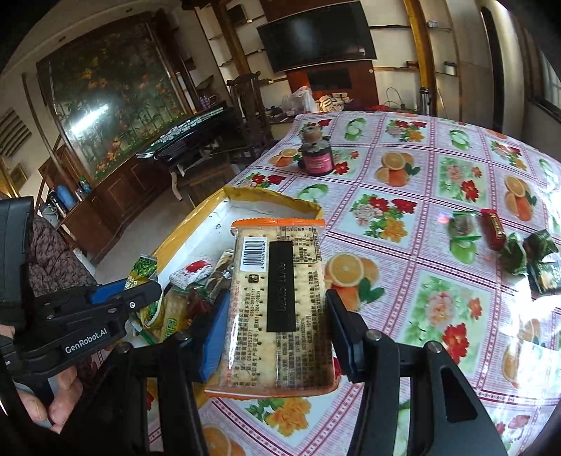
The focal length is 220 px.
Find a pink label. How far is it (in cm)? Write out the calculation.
Position in the image: (318, 165)
Edges: (305, 165), (332, 162)
Span in pixels = √((332 − 305)² + (165 − 162)²) = 27 px
Actual span ≈ 4.9 cm
Depth = focal length × actual span / span in pixels = 220 × 4.9 / 27 = 39.9 cm
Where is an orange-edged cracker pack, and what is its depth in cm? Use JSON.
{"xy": [277, 346], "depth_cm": 9.2}
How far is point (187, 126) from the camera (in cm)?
158.4
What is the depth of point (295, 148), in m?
0.490
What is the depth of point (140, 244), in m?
1.859
